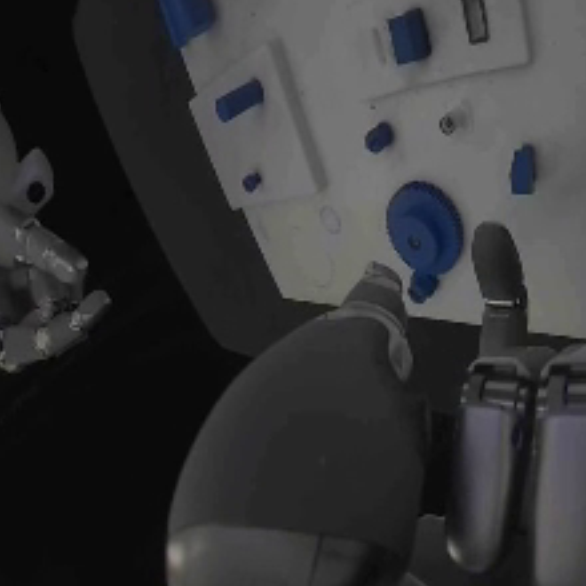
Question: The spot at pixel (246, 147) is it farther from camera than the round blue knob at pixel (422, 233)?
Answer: yes

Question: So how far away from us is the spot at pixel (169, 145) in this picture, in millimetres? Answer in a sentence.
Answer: The range from the camera to the spot at pixel (169, 145) is 502 millimetres.

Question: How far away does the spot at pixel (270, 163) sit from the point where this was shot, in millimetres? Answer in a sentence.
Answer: In camera coordinates, the spot at pixel (270, 163) has a depth of 329 millimetres.

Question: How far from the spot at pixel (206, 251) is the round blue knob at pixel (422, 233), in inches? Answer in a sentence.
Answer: The round blue knob at pixel (422, 233) and the spot at pixel (206, 251) sit about 16 inches from each other.

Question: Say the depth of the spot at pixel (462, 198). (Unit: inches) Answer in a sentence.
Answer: From the viewpoint of this photo, the spot at pixel (462, 198) is 9 inches away.

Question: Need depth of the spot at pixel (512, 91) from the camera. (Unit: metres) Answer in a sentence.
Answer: The distance between the lens and the spot at pixel (512, 91) is 0.16 metres.

